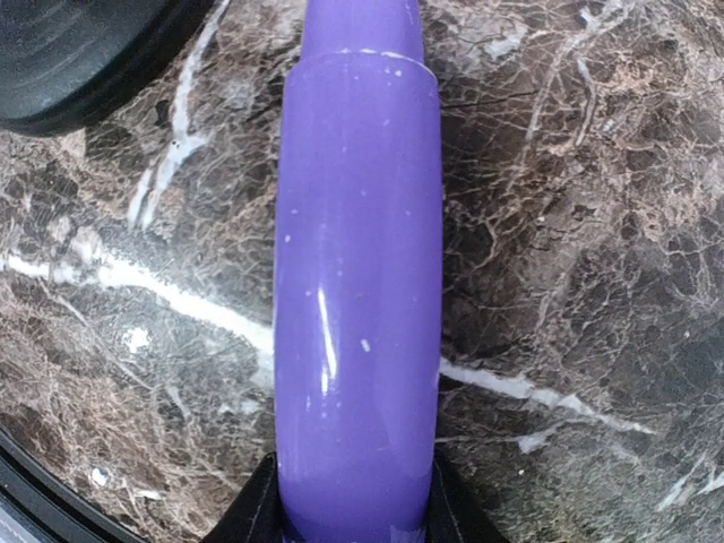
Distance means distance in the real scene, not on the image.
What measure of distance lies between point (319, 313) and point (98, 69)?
84 millimetres

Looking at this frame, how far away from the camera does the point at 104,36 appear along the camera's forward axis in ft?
0.24

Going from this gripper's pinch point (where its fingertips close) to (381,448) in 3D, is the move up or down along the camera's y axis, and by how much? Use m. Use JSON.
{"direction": "up", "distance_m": 0.022}

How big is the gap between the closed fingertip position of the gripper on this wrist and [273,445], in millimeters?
23

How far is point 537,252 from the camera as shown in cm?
8.9

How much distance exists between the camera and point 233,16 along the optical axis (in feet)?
0.28

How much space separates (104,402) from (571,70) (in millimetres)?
167

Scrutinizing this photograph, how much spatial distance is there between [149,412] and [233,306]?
45mm

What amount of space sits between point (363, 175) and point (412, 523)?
6.7cm

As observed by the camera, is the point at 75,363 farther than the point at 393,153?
Yes

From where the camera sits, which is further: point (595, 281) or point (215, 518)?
point (595, 281)

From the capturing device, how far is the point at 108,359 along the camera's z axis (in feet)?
0.32

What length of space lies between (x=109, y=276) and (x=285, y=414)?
0.07 metres

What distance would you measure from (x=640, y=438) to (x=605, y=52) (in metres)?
0.12

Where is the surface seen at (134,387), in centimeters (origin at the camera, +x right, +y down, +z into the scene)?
(-6.4, 3.4, 9.9)

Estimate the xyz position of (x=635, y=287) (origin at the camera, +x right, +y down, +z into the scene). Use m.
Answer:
(0.078, 0.004, 0.087)

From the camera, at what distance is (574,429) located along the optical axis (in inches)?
3.63

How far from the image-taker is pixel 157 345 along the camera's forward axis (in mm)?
97

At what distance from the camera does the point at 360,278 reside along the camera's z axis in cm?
6.1

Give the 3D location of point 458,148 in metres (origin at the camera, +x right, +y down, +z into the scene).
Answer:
(0.026, -0.030, 0.087)

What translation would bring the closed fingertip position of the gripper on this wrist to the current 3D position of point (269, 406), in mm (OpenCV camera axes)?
(-22, -17, 3)

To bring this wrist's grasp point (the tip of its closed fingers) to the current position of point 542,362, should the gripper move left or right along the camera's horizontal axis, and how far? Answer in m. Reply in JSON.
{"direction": "right", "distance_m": 0.049}

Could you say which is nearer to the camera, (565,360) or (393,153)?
(393,153)

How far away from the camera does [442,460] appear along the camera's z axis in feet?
0.27

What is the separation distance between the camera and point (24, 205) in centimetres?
9.6
